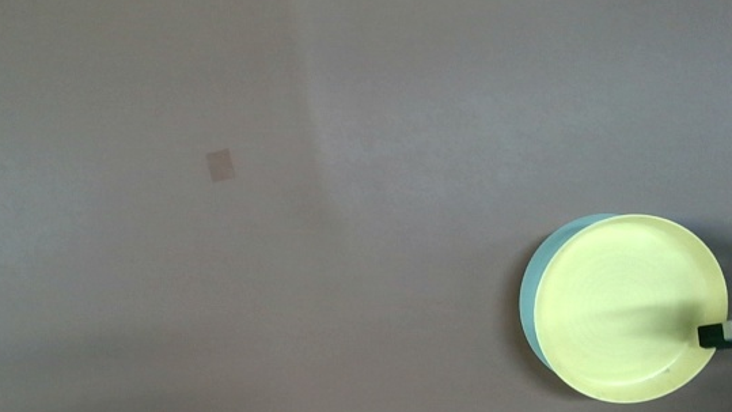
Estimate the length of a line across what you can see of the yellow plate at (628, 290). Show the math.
Actual size ≈ 18.8 cm
Edge pixels: (631, 215), (631, 401)
Size in pixels = 401 - 215 = 186 px
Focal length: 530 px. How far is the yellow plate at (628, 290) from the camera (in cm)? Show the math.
Distance from the camera = focal length × actual size / size in pixels = 530 × 18.8 / 186 = 53.6 cm
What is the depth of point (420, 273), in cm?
54.0
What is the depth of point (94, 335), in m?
0.534
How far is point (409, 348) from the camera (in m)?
0.545
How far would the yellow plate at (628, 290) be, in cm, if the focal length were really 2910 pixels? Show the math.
Distance from the camera = focal length × actual size / size in pixels = 2910 × 18.8 / 186 = 294.1 cm
